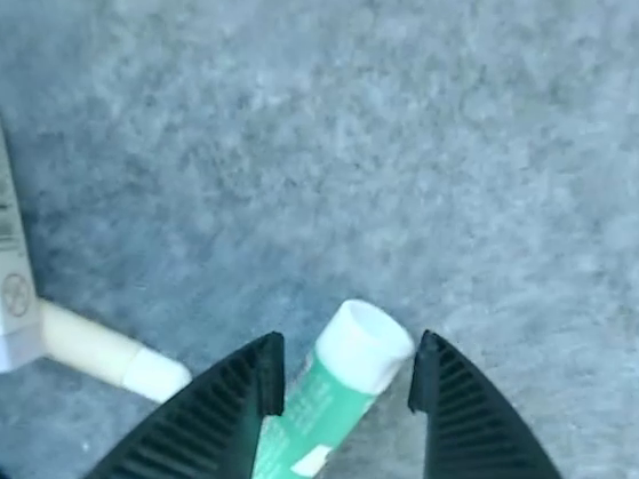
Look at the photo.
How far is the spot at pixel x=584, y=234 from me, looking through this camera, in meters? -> 0.12 m
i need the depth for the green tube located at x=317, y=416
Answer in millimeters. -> 116 mm
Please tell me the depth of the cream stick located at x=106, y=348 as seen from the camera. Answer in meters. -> 0.13 m
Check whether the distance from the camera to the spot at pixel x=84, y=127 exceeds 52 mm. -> yes
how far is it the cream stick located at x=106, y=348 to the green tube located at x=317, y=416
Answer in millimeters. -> 56 mm
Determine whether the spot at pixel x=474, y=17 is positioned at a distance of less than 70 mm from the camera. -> no
